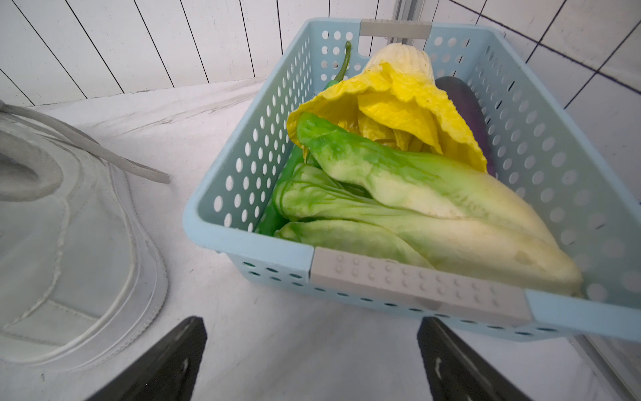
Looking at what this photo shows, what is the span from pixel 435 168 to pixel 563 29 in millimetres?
187

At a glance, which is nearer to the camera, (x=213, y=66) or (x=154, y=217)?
(x=154, y=217)

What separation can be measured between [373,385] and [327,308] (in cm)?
4.7

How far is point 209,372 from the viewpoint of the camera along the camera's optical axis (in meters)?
0.138

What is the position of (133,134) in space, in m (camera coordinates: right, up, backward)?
(-0.224, 0.078, -0.281)

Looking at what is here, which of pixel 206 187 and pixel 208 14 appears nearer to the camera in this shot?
pixel 206 187

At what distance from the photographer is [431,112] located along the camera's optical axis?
0.449 ft

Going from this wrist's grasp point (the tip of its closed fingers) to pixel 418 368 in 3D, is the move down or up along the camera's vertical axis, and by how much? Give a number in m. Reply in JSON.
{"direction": "down", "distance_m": 0.045}

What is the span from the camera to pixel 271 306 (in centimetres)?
15.9

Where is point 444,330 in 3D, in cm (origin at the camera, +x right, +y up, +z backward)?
(4.8, -4.4, -8.1)

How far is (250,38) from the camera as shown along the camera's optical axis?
1.085 ft

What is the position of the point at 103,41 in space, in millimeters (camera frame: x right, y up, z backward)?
(-289, 206, -311)

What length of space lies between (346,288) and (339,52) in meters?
0.281

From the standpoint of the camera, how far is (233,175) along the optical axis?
0.137 metres

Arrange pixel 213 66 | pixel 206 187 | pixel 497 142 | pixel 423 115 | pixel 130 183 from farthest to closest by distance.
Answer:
1. pixel 213 66
2. pixel 130 183
3. pixel 497 142
4. pixel 423 115
5. pixel 206 187

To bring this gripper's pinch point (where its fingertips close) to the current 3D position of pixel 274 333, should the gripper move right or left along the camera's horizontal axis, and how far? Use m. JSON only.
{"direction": "left", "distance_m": 0.025}

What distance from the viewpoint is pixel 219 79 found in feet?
1.200

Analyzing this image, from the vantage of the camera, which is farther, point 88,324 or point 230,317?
point 230,317

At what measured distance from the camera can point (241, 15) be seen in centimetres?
31.2

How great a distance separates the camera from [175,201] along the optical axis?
0.709 ft

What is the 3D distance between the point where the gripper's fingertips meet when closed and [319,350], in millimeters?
61

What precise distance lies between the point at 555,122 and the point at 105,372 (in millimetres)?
321

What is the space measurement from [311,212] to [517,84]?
0.200 m

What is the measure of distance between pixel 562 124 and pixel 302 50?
22.7cm

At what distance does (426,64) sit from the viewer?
215 millimetres

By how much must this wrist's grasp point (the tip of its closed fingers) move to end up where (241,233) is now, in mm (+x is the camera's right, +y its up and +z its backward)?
(-31, 37, -4)

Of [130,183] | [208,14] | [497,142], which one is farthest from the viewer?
[208,14]
